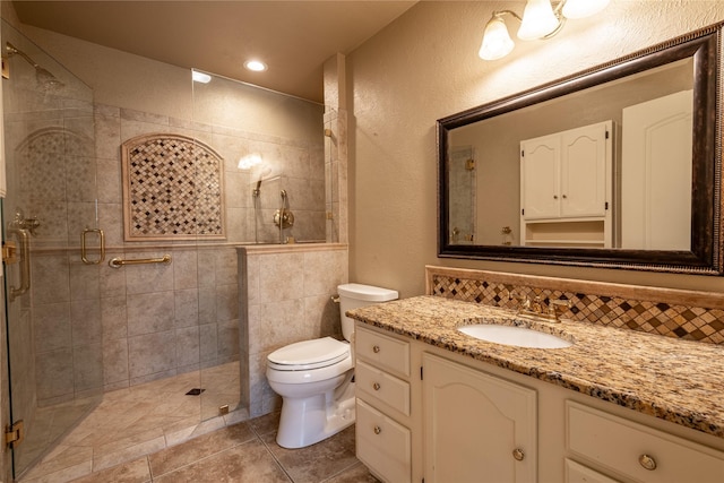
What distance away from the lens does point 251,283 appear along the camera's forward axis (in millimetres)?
2016

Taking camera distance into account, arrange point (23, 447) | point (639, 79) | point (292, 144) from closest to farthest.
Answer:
point (639, 79)
point (23, 447)
point (292, 144)

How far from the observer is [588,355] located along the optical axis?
0.92m

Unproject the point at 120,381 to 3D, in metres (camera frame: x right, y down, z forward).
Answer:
(-1.78, 1.03, 2.37)

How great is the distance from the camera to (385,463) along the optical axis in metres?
1.34

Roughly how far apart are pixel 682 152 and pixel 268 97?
2.38 m

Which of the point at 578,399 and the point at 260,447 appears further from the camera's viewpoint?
the point at 260,447

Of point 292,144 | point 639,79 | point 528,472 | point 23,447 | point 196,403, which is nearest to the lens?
point 528,472

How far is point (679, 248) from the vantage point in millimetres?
1044

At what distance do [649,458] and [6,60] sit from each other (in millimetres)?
2786

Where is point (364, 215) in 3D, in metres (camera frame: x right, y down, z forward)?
(0.02, -0.19, 2.29)

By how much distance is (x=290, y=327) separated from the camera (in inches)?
86.3

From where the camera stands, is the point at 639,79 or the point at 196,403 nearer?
the point at 639,79

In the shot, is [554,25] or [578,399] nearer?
[578,399]

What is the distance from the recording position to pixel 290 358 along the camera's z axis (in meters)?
1.78

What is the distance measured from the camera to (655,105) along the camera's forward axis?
1088mm

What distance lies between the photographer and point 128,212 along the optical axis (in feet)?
7.80

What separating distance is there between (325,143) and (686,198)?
206 cm

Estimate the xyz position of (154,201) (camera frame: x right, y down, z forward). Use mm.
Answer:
(-1602, -306, 2479)

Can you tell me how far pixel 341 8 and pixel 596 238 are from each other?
184 cm

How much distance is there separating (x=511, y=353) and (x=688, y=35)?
1.15 m

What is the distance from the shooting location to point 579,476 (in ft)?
2.58

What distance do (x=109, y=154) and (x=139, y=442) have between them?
1921 millimetres
